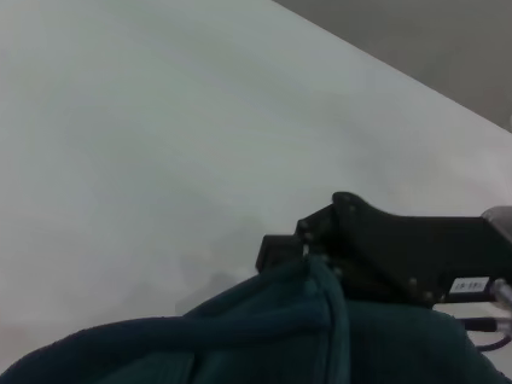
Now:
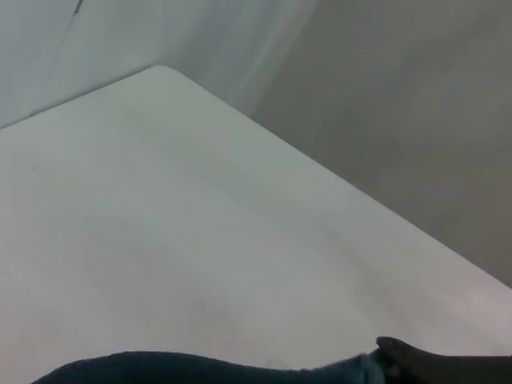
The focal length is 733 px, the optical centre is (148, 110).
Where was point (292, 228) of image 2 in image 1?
[282, 91]
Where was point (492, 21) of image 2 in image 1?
out of view
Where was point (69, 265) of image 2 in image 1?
[47, 151]
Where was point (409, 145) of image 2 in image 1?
out of view
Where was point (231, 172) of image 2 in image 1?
[215, 38]
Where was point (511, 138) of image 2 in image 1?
out of view
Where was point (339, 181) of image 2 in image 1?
[330, 37]
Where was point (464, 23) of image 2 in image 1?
out of view
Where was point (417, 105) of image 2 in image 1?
out of view
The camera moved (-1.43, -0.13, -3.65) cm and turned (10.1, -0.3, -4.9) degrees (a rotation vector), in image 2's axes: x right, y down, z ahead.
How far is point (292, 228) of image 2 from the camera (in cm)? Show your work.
Match in image 1: (282, 91)
Lens distortion: small
Without the rotation = (282, 91) rotated by (-10.1, 0.3, 4.9) degrees = (283, 233)
Shift in x = 283 − 292 = -9 px, too small to triangulate
Depth by eye ≈ 67.2 cm
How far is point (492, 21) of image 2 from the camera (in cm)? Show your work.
Match in image 1: out of view, so can't triangulate
Depth by eye ≈ 150.0 cm
